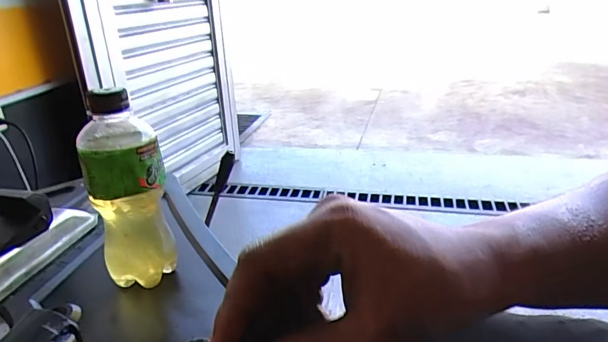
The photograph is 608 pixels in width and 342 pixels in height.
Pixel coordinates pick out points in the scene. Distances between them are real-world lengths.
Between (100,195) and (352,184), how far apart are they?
1674 millimetres

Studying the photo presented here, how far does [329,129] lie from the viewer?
2.69 metres

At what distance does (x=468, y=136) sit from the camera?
7.730 feet

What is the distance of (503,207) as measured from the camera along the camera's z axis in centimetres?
169.5

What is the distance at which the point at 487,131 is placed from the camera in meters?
2.43

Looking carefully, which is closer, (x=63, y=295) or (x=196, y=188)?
(x=63, y=295)

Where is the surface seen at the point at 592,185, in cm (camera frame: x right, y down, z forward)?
(19.8, 1.0, 29.8)

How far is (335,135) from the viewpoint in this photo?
2567 mm

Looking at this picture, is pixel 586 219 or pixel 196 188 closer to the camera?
pixel 586 219

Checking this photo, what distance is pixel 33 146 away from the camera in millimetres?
1334

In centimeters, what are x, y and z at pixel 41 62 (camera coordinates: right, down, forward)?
(-88.2, -36.4, 145.6)

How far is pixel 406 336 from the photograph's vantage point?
19.9 cm

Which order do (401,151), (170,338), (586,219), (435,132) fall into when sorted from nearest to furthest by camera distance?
(586,219) → (170,338) → (401,151) → (435,132)

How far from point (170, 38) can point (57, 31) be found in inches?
26.68

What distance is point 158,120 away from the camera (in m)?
1.94

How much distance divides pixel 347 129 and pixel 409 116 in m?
0.41

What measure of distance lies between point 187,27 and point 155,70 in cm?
36.6

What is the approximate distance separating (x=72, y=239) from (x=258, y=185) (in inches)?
60.55

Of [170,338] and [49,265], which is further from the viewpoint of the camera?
[49,265]

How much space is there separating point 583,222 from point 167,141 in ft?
6.32

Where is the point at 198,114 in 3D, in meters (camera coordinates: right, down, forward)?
(-0.518, -0.275, 2.120)

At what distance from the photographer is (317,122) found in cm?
283.3

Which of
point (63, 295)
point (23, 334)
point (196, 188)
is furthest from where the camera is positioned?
point (196, 188)
